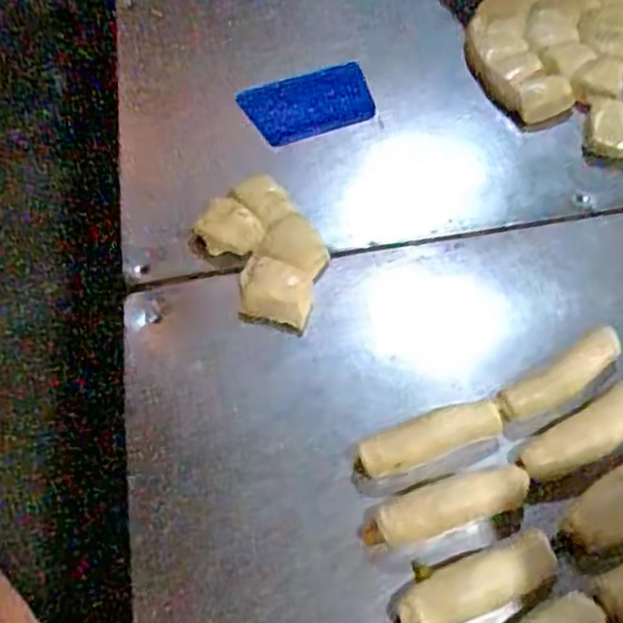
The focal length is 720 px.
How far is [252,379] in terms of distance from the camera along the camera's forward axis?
553 mm

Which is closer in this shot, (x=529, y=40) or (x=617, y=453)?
(x=617, y=453)

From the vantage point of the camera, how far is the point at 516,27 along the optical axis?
0.771 m

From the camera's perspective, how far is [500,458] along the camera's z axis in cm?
50.9

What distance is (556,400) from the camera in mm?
511

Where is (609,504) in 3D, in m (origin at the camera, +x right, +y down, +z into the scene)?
(0.199, 0.129, 0.474)

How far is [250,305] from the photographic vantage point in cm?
58.2

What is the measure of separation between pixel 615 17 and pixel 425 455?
59.6cm

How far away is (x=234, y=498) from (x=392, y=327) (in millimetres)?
186

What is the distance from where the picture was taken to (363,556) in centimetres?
47.8

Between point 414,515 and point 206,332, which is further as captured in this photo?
point 206,332

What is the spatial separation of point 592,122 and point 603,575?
0.426 m

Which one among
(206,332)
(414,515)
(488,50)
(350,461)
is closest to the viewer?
(414,515)

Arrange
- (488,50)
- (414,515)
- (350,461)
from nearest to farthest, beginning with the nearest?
(414,515) → (350,461) → (488,50)

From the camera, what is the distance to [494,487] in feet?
1.543

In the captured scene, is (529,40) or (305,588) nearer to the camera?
(305,588)

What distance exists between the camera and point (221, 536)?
48.7 cm

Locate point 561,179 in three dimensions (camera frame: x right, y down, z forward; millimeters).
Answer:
(233, -123, 656)

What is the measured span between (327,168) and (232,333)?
0.686ft

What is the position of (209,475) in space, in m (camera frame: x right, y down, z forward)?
(-0.071, 0.115, 0.509)

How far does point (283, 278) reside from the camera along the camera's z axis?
0.589 m

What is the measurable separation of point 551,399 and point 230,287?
0.879ft

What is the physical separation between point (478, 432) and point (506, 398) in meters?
0.034
